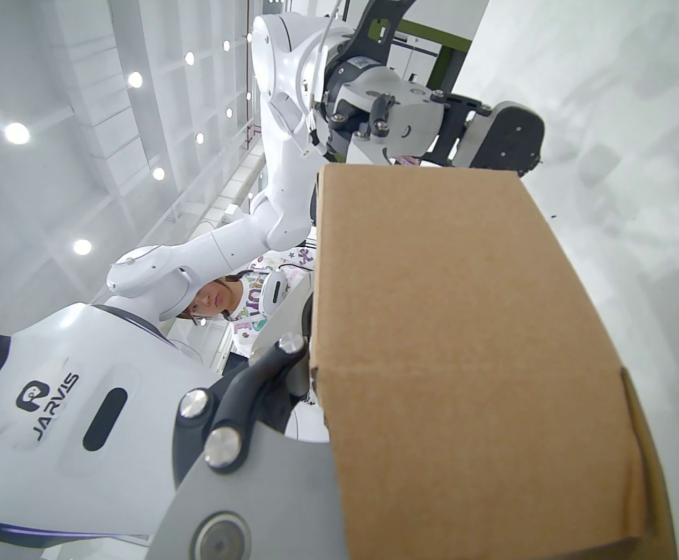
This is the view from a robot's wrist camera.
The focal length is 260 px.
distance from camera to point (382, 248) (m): 0.078
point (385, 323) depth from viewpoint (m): 0.064
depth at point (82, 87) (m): 3.045
